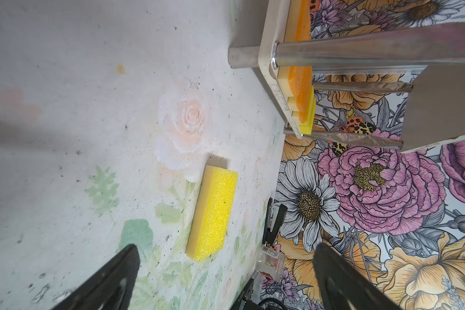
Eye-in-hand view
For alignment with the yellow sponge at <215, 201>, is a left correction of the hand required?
yes
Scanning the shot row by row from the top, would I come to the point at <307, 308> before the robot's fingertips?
No.
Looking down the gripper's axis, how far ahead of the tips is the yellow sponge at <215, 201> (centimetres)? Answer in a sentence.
Along where the gripper points, the separation between its tips and the yellow sponge at <215, 201> is 12.5 cm.
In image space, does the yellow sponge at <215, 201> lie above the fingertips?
Yes.
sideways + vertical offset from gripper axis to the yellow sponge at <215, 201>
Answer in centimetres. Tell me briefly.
Shift 1.8 cm to the left and 7.4 cm down.
